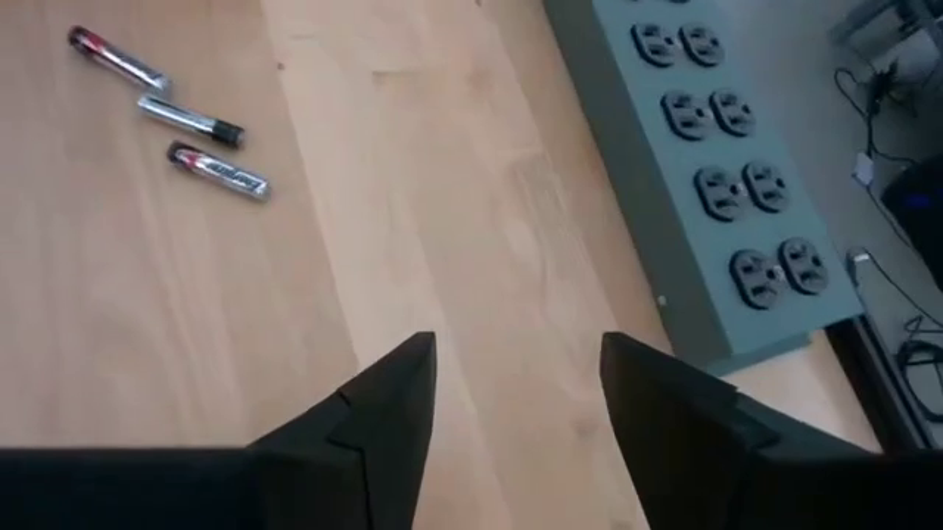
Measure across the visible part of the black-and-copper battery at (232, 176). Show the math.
Physical span ~ 4.6 cm
Edges: (168, 149), (269, 192)
Span in pixels = sqrt((269 - 168)**2 + (192 - 149)**2) = 110 px
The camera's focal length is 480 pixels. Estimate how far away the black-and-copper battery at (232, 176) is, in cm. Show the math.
Distance = focal length * physical span / span in pixels = 480 * 4.6 / 110 = 20.1 cm
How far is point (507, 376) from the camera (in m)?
0.232
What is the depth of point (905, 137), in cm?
208.0
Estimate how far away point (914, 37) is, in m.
2.384
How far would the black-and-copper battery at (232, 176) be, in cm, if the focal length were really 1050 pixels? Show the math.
Distance = focal length * physical span / span in pixels = 1050 * 4.6 / 110 = 43.9 cm
